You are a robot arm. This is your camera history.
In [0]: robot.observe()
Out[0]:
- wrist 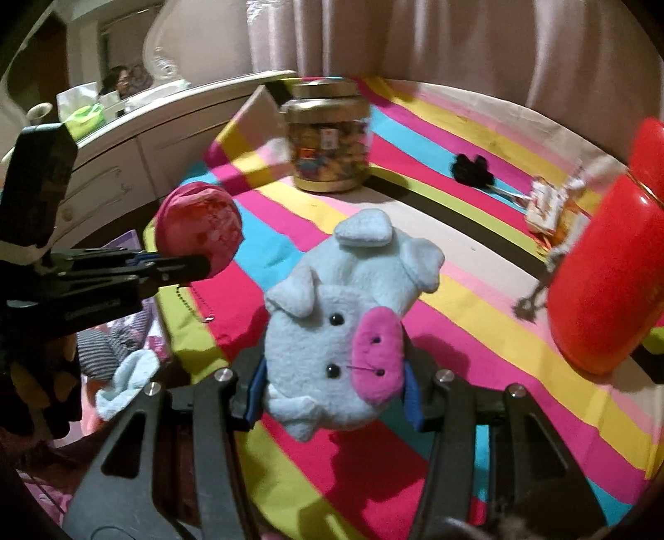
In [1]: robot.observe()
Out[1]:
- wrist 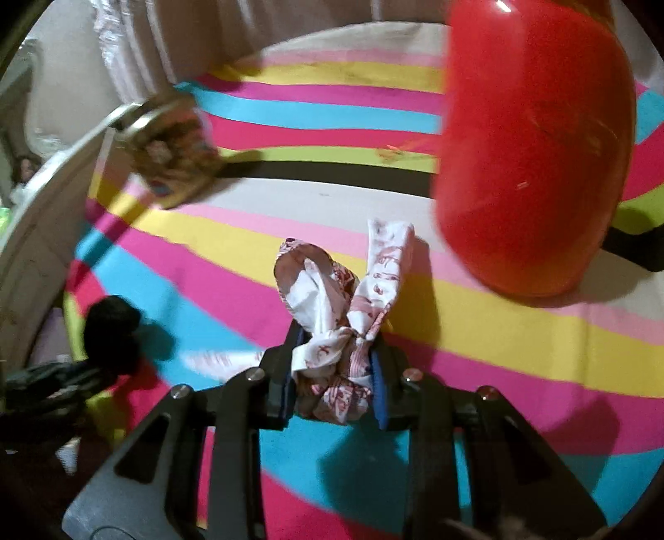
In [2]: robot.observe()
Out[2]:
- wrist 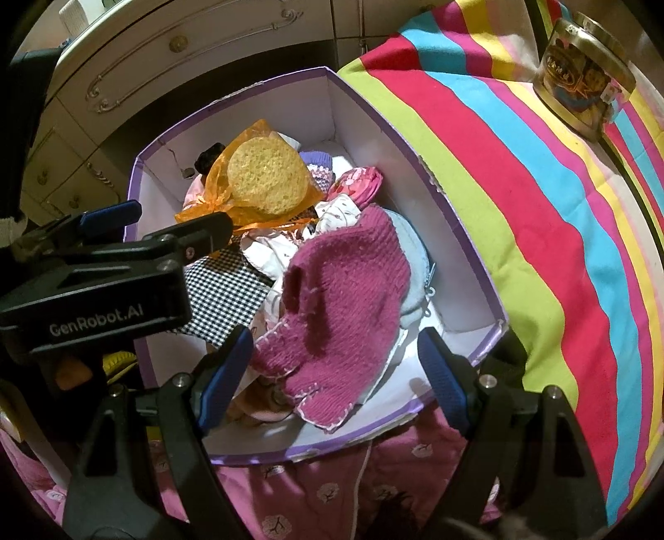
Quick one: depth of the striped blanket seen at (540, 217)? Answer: 14.9 centimetres
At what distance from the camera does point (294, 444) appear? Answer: 12.6 centimetres
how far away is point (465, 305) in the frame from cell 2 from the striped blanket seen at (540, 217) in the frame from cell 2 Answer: 9.8 centimetres
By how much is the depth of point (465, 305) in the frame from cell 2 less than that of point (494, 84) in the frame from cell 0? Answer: 16.5 centimetres
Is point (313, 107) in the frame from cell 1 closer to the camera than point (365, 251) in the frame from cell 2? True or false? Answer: False
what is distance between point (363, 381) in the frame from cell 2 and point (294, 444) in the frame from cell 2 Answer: 6.0 centimetres
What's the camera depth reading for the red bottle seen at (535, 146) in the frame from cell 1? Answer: 7.4 centimetres
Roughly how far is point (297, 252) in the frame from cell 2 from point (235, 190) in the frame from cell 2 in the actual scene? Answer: 11.2 centimetres
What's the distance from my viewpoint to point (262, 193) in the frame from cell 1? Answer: 27.5 centimetres
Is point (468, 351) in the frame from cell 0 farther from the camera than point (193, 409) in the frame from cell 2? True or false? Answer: True
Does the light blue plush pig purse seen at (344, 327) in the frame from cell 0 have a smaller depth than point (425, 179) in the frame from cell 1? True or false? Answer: True
